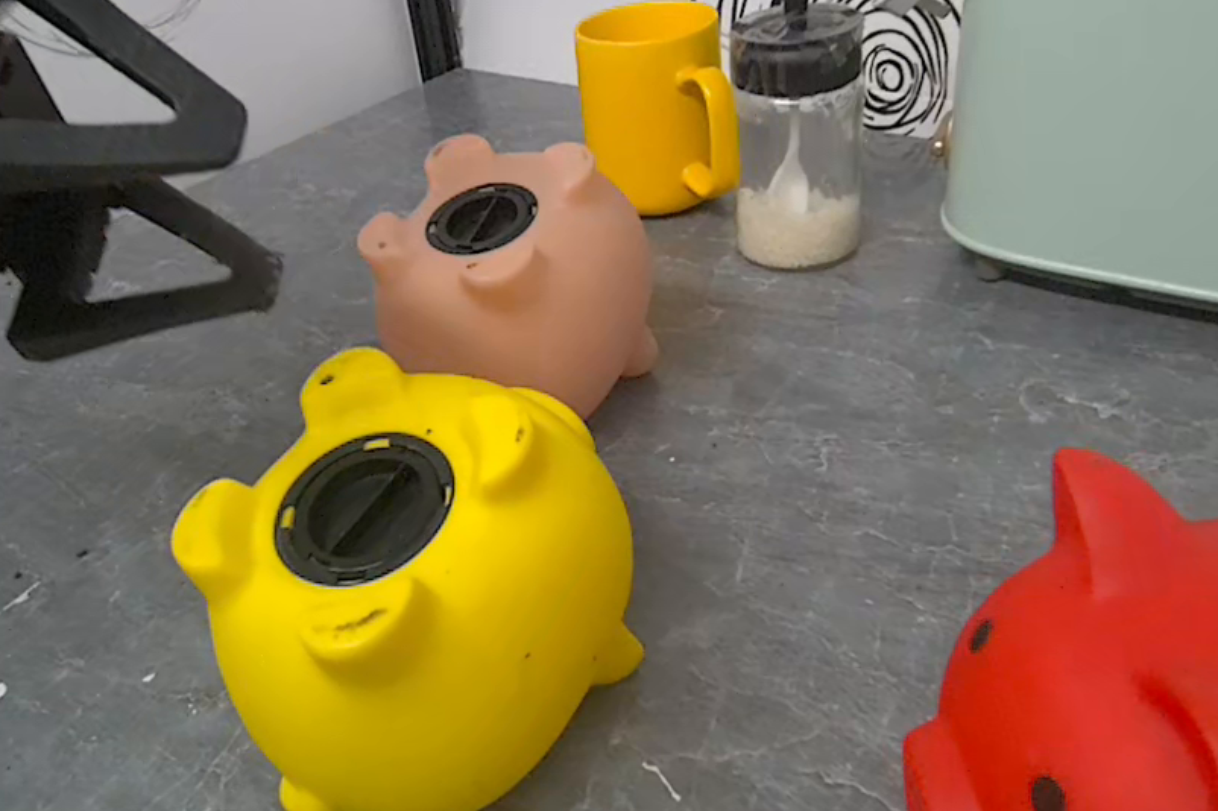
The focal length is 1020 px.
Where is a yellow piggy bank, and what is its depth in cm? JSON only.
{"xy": [410, 574], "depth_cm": 22.5}
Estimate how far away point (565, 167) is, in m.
0.382
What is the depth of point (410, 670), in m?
0.226
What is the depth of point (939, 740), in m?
0.208
